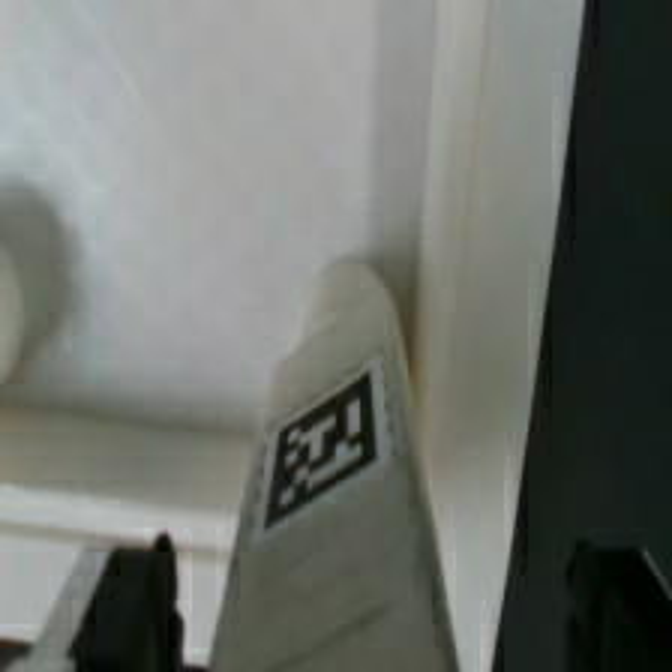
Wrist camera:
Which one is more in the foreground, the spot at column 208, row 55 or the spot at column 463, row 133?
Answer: The closer one is the spot at column 463, row 133.
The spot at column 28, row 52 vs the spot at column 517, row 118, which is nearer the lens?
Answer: The spot at column 517, row 118 sits closer.
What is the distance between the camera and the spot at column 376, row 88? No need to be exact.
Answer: Close to 13 cm.
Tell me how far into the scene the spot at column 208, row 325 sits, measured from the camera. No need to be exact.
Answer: 14 cm or so.
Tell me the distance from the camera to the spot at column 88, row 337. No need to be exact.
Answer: It's about 14 cm away.
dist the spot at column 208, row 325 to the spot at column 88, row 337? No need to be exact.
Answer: Estimated: 4 cm.
